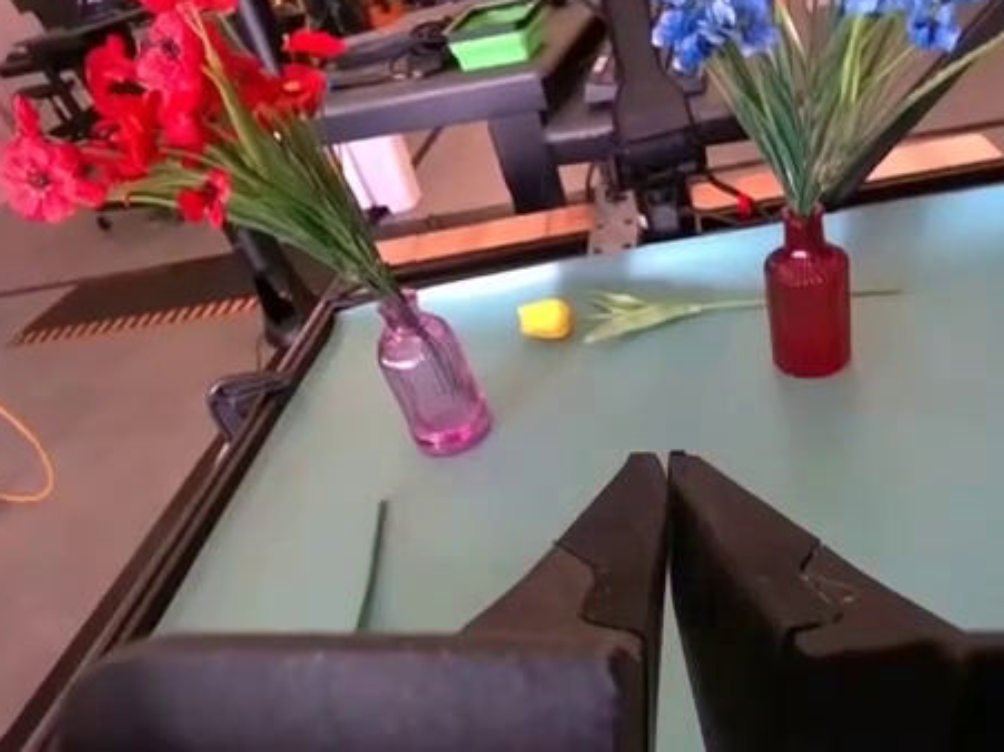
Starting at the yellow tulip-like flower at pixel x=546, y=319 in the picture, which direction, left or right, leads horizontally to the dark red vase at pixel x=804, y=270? Right.
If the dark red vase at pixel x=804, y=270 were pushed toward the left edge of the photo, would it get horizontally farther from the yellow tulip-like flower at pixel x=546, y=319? No.
